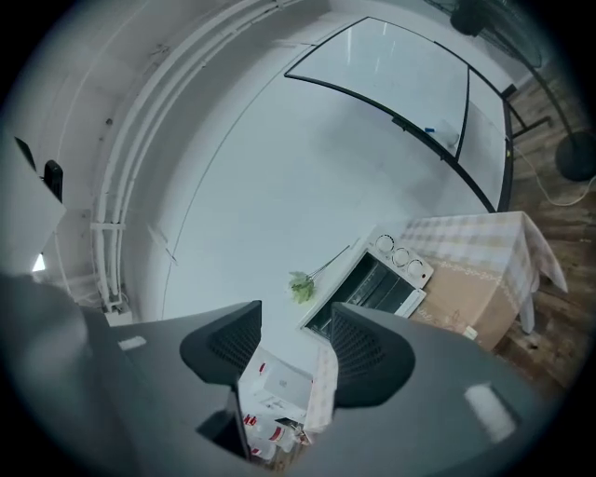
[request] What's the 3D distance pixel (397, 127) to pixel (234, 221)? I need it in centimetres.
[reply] They're about 120.9 centimetres apart.
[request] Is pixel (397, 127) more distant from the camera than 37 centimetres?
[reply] Yes.
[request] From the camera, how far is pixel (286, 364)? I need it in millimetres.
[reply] About 870 millimetres from the camera.
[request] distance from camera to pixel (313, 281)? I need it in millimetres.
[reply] Depth: 514 millimetres.
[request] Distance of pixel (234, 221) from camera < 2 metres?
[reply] Yes.
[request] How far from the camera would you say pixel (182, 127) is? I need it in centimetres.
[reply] Looks like 105.5 centimetres.
